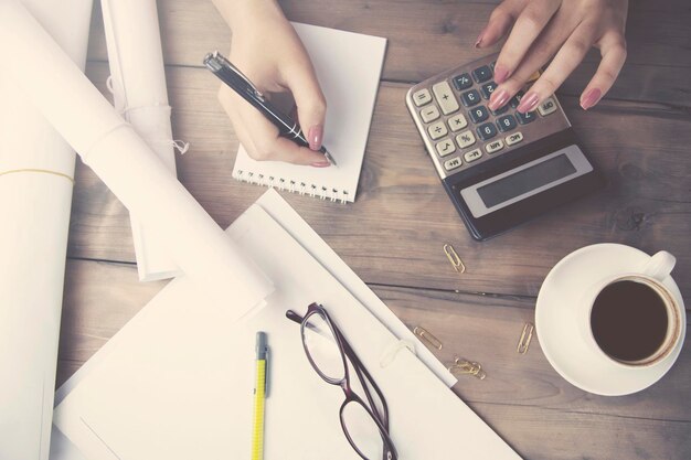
Determine the length of the black pen seen at column 258, row 99.
Answer: 0.136 meters
what is distance between the white saucer seen at column 569, row 333 and the calculator seen at column 499, row 149
Answer: 0.169 meters
Any idea how wide the spiral notebook seen at column 343, row 116 is?
Answer: 0.116 meters
Determine whether the black pen seen at column 258, row 99 is narrower than 0.023 meters. Answer yes or no.
Answer: yes
Width of the white coffee cup seen at column 655, row 286 greater than 0.2 meters? Answer yes or no.
Answer: no
In three-dimensional space, how far apart are the white coffee cup seen at column 655, row 286 and the spiral notebook seen at column 343, row 116?
Answer: 0.297 meters
Can I get the width of the white saucer seen at column 569, row 333?
Answer: 0.122 meters
